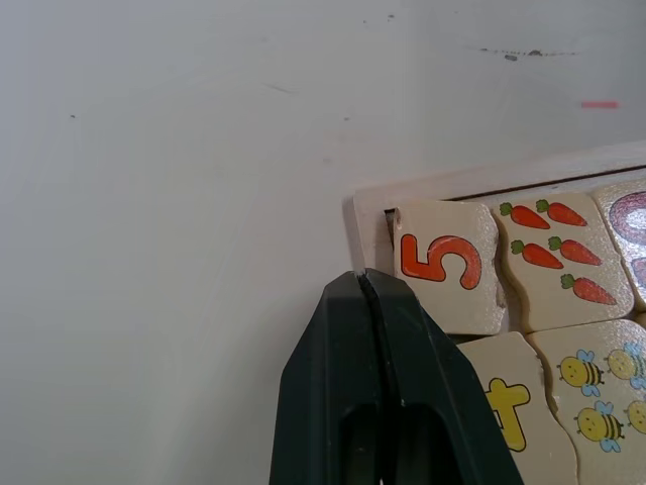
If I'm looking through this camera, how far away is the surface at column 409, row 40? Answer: about 14.1 cm
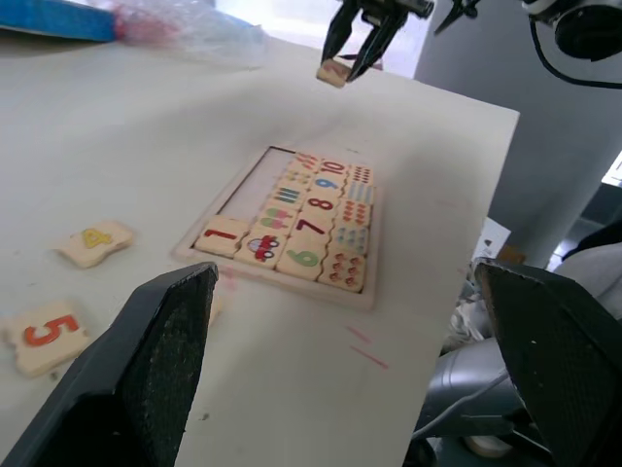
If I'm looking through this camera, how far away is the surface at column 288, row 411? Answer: about 17.1 cm
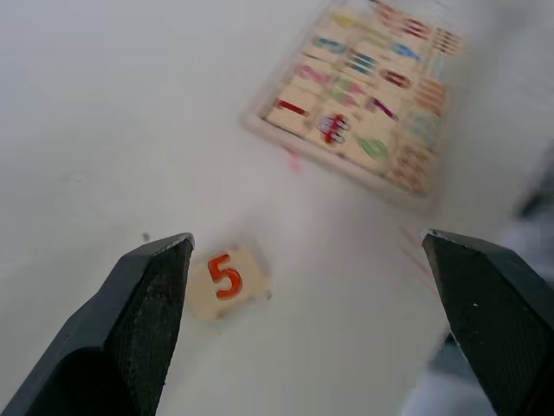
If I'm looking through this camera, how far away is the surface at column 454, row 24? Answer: about 30.9 cm
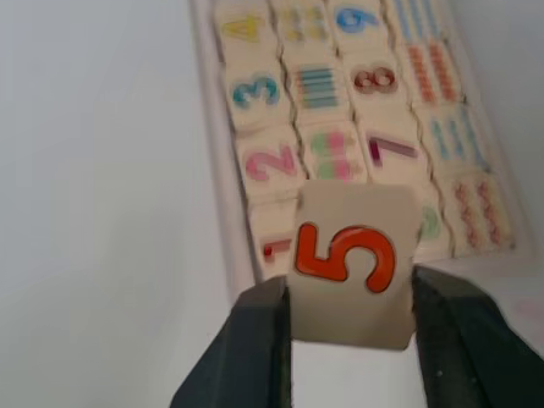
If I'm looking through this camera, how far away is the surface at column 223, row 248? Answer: about 20.2 cm
